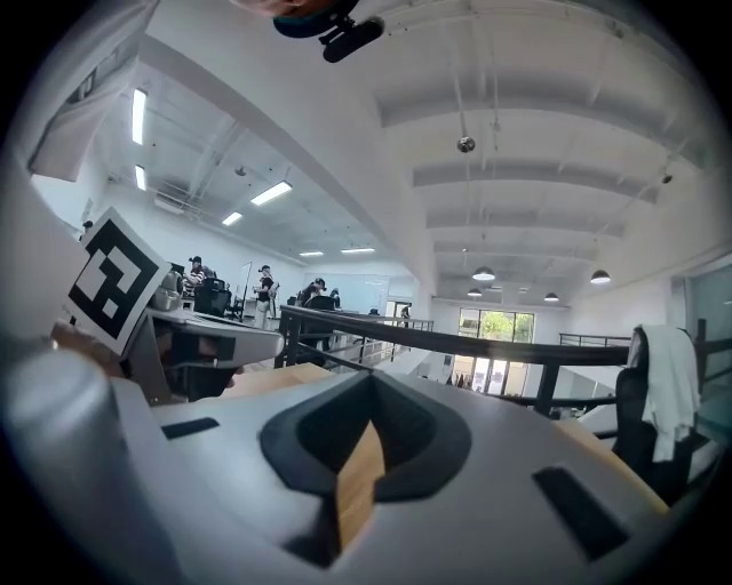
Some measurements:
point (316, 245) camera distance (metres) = 5.82
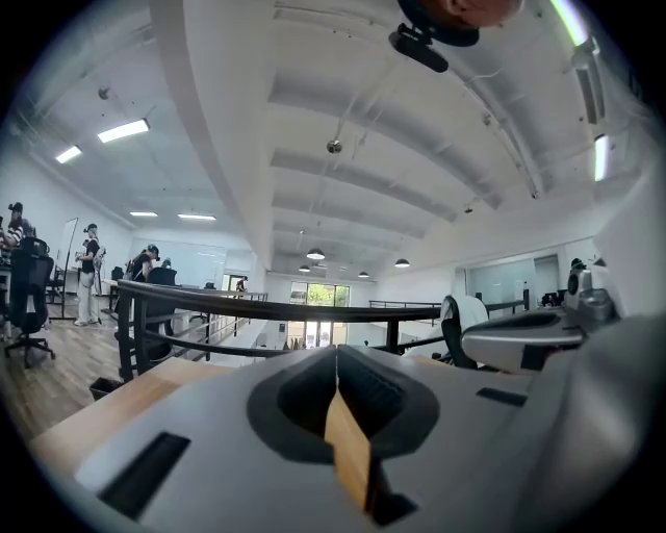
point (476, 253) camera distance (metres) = 3.78
